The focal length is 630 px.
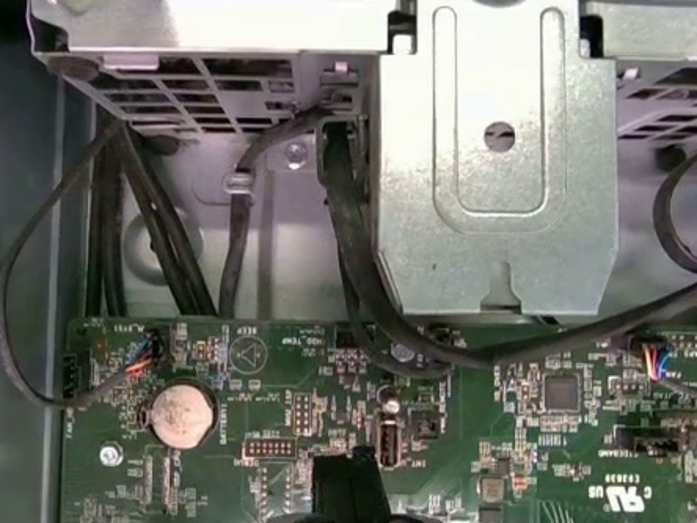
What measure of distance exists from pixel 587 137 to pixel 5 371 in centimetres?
15.8

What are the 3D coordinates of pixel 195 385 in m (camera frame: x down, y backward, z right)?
(0.039, -0.198, -0.049)

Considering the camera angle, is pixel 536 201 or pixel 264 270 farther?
pixel 264 270

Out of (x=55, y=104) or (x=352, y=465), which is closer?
(x=352, y=465)

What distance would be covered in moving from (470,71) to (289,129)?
0.076 m

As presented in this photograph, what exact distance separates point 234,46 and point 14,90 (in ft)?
0.265

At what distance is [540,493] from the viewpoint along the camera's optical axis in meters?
0.209

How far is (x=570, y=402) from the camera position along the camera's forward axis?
210mm

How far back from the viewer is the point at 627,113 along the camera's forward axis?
7.01 inches

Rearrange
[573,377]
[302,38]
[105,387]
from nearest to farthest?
[302,38] → [105,387] → [573,377]

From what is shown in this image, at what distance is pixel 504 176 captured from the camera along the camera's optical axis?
12.6 cm

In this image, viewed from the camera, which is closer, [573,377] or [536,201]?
[536,201]

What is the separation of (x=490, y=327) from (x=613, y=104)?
0.097 meters

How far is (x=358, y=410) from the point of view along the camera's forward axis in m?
0.207

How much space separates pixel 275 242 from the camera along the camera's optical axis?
220 millimetres

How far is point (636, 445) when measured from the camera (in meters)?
0.210

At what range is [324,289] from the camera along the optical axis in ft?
0.721

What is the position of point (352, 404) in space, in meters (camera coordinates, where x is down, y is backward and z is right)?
(0.046, -0.206, 0.001)

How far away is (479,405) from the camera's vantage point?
0.209m

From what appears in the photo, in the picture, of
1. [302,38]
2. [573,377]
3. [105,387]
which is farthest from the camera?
[573,377]

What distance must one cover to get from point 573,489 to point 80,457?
0.527 feet

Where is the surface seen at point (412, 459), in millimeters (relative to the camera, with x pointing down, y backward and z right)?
(64, -208, 20)
